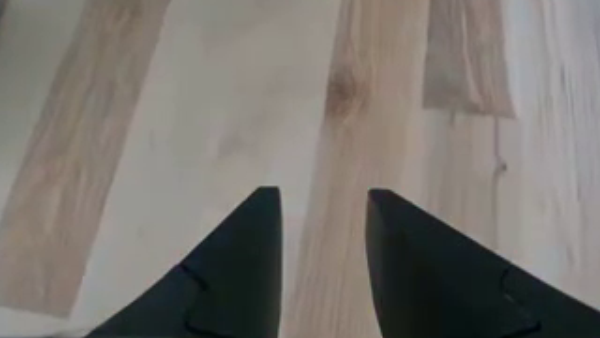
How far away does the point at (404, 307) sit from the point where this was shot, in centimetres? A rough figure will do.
approx. 9 centimetres

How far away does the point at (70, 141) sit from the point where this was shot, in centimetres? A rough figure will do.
approx. 28 centimetres

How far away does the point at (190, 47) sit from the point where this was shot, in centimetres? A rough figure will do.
approx. 29 centimetres

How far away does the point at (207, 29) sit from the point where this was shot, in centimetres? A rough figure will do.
approx. 30 centimetres

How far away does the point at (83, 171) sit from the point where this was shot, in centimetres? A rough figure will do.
approx. 27 centimetres

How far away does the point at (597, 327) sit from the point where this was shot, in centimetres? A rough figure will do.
approx. 6 centimetres

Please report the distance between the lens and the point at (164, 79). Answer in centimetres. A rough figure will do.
approx. 29 centimetres

